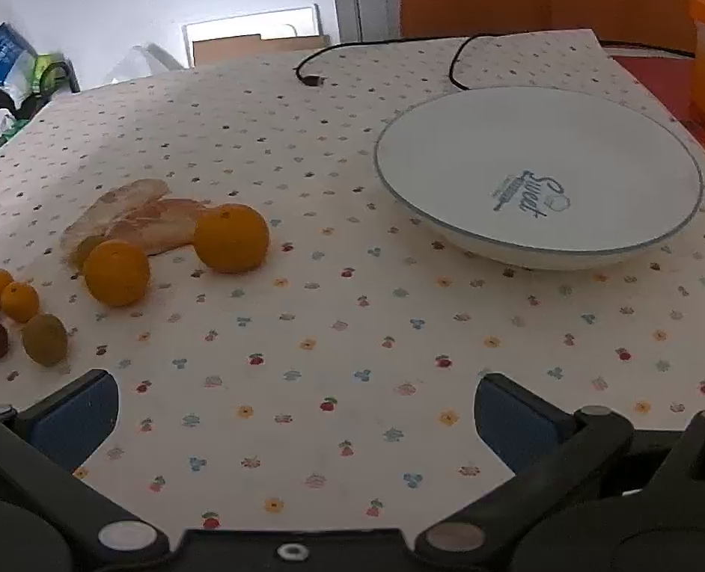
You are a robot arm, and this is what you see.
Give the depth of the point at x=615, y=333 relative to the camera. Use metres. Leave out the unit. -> 0.258
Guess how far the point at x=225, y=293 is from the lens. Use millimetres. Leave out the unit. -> 307
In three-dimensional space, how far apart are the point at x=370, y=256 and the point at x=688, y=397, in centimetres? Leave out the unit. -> 18.9
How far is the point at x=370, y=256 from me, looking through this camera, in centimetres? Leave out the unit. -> 31.9
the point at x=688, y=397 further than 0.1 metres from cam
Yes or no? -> Yes
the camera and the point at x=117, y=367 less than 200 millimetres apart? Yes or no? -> No
